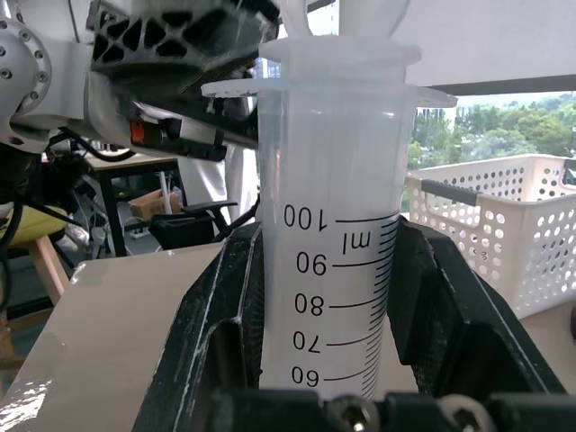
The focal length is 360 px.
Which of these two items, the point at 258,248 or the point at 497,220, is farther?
the point at 497,220

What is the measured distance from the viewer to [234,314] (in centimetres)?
6.2

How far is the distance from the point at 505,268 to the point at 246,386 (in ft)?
1.071

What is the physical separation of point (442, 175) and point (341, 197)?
0.391 m

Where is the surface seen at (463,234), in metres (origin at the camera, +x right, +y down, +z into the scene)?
(0.179, 0.018, 0.355)

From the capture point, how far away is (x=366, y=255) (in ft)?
0.261

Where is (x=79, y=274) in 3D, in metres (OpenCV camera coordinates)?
(-0.310, 0.088, 0.533)

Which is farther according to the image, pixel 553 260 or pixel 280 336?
pixel 553 260

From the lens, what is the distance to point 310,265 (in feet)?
0.260

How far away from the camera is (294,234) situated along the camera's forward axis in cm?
7.9

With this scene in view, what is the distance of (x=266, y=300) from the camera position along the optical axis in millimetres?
89

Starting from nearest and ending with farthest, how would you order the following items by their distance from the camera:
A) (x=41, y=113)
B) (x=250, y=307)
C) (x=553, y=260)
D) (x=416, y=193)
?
(x=250, y=307) → (x=41, y=113) → (x=553, y=260) → (x=416, y=193)

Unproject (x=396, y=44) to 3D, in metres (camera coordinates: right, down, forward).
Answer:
(0.022, -0.034, 0.070)

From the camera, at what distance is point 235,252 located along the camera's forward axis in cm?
7.8

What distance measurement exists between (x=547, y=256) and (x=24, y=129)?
1.298 ft

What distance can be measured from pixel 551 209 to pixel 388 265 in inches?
10.82

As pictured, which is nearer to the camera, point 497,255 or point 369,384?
point 369,384

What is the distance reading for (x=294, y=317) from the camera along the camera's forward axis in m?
0.085

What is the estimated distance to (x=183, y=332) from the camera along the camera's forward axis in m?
0.061

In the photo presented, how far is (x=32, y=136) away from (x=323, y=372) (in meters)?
0.218

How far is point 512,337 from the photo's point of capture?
59 millimetres

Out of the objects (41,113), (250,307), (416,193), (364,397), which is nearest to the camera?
(250,307)

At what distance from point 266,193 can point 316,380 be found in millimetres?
49
